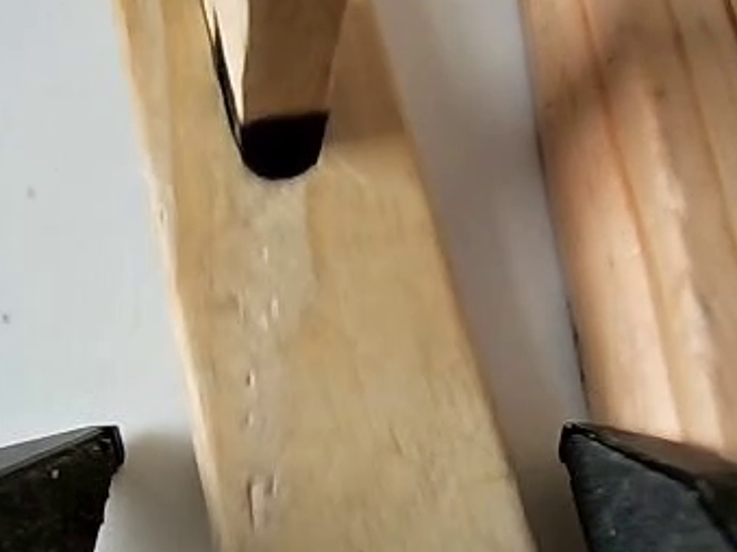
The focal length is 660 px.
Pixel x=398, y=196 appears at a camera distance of 9.1 cm.
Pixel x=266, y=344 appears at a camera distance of 8.3 cm.
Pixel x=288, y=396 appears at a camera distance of 8.1 cm.
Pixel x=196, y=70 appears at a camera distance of 10.0 cm.
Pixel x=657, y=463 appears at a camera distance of 7.4 cm.
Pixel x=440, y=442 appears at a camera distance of 8.0 cm.
